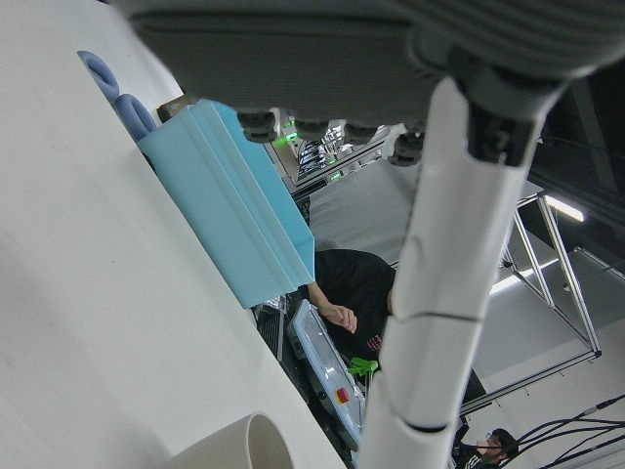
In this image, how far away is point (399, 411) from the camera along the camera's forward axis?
0.12 meters

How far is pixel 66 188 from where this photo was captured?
0.44m

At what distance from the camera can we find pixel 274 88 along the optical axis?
10.0 centimetres

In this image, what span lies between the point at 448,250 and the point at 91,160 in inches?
19.68

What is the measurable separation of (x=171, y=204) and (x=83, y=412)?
356 millimetres

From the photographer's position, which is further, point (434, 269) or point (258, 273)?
point (258, 273)

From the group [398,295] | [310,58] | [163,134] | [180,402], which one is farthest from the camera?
[163,134]

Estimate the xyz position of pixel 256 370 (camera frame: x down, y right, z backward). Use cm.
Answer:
(19.9, -8.3, -65.2)

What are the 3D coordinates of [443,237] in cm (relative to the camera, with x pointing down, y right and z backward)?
(0.1, 2.8, -9.6)

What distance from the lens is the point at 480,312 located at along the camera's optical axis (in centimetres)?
10.7

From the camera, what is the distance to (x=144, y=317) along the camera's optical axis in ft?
1.50

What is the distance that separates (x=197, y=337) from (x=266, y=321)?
0.34m

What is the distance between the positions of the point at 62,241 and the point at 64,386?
132 mm

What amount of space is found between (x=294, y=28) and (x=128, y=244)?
0.46m

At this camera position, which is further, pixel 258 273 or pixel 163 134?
pixel 258 273

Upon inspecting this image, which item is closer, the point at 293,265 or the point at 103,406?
the point at 103,406

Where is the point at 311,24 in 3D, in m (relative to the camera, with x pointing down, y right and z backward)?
(-0.039, -0.001, -0.085)

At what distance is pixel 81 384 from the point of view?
0.34 m

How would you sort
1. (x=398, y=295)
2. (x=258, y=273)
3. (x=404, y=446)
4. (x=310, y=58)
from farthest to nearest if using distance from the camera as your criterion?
1. (x=258, y=273)
2. (x=404, y=446)
3. (x=398, y=295)
4. (x=310, y=58)

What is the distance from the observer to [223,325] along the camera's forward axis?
2.037 feet

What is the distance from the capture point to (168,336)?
1.587 feet

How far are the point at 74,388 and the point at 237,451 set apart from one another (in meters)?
0.13

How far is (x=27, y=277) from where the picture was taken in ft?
1.13
